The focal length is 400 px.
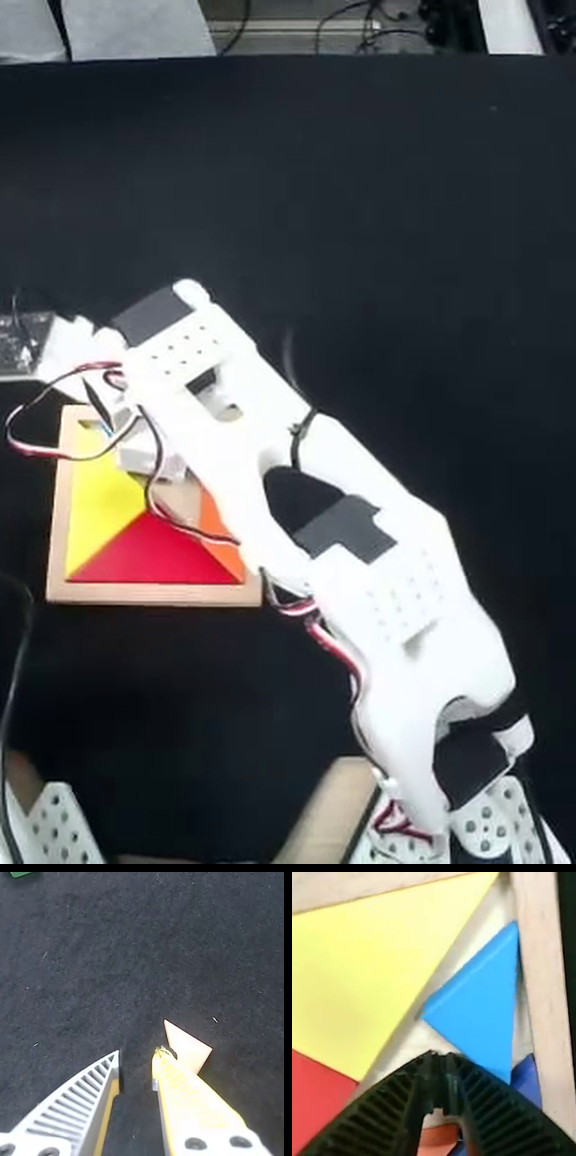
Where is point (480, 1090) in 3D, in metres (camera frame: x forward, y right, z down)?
(0.110, 0.013, 0.021)

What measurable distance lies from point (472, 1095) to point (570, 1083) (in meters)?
0.03

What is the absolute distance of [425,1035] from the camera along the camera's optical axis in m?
0.12

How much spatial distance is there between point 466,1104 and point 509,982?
35 millimetres

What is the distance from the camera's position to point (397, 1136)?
95mm

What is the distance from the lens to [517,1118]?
99 mm

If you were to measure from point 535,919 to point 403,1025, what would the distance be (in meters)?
0.05

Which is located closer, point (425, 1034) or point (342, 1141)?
point (342, 1141)

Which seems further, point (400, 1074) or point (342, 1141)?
point (400, 1074)

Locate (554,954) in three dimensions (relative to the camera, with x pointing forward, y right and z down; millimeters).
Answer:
(102, 32, -16)

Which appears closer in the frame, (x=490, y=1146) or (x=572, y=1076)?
(x=490, y=1146)

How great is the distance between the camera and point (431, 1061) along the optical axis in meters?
0.12

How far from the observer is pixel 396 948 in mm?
102

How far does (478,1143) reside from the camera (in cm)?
9.2

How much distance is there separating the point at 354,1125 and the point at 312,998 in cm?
3.6

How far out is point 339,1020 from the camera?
0.369 feet

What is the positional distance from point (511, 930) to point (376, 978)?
3.7 cm

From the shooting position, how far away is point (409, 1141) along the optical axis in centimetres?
9.9

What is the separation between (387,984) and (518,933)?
0.121 feet

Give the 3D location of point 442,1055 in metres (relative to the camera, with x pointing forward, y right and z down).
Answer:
(0.126, 0.003, 0.013)

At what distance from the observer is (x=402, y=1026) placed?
12.2cm
